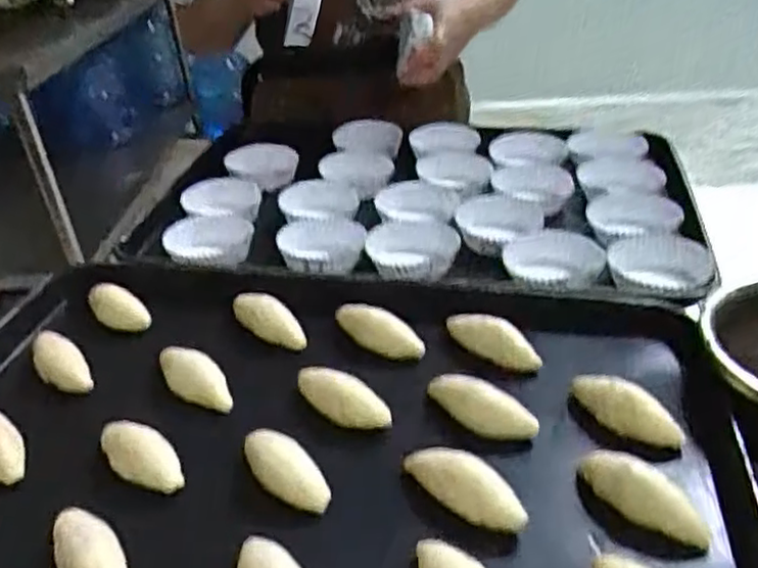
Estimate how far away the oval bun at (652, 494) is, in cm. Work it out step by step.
Endpoints: (582, 458), (709, 547)
True size: about 9.8 cm
Size in the image = sqrt((709 - 582)^2 + (547 - 458)^2) = 155 px
Focal length: about 730 px
Distance from the camera = focal length * true size / size in the image = 730 * 9.8 / 155 = 46.2 cm
